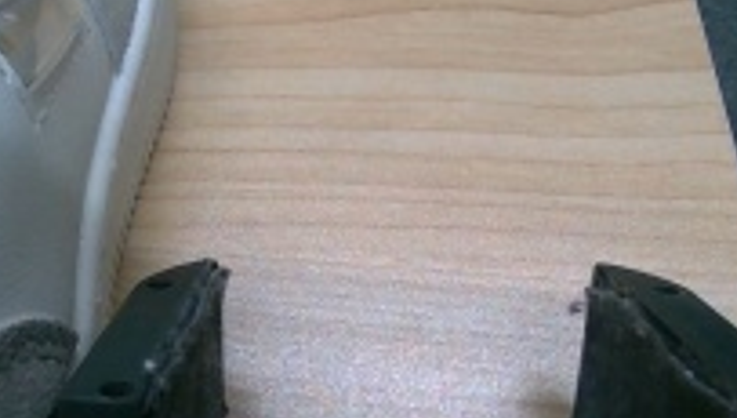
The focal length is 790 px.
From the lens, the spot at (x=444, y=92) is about 0.142m away.
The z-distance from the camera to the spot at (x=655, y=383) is 0.077m.
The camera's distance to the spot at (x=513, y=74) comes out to 0.145m.
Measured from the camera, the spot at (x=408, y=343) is 0.113m away.
